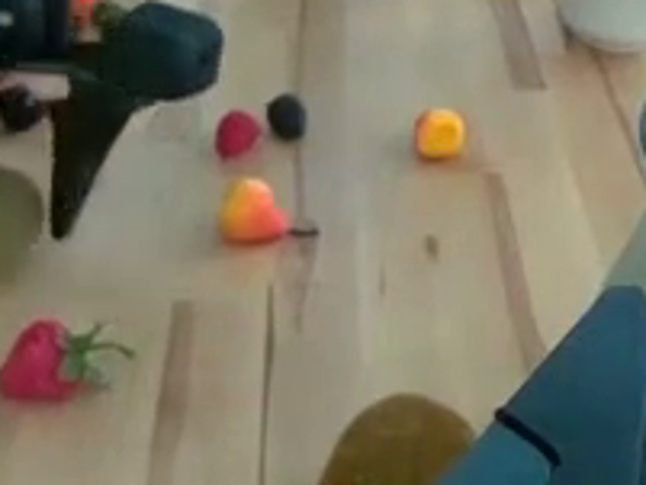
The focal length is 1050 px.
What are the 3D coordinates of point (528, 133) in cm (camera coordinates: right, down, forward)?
(13.0, -6.9, 65.4)

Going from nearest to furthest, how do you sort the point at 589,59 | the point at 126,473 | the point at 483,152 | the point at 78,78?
the point at 126,473, the point at 78,78, the point at 483,152, the point at 589,59

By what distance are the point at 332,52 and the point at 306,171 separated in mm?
135

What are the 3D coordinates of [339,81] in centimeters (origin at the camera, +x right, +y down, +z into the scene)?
(1.2, -10.4, 68.7)

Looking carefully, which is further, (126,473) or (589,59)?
(589,59)

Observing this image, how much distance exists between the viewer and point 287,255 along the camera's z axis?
0.556 meters

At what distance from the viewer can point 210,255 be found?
0.553 m

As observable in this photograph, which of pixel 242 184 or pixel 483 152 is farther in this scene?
pixel 483 152

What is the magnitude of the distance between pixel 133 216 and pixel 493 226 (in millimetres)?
188

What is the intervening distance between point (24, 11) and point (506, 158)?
0.282m

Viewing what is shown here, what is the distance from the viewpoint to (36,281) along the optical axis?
1.756 feet

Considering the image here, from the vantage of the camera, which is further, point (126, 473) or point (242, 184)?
point (242, 184)

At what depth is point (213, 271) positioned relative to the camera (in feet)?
1.789

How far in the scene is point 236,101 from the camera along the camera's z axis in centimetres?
66.0

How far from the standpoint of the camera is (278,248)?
560 millimetres

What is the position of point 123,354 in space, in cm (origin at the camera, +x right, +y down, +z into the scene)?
(-8.3, 4.8, 50.1)

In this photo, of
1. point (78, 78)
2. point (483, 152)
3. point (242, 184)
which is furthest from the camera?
point (483, 152)

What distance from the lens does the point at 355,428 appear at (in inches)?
16.71

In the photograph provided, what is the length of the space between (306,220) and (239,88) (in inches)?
5.29

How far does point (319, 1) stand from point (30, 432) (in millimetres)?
405

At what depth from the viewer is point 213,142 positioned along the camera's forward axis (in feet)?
2.055

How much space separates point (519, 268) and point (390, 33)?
24.8 cm

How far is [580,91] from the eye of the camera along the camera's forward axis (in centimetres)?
69.6
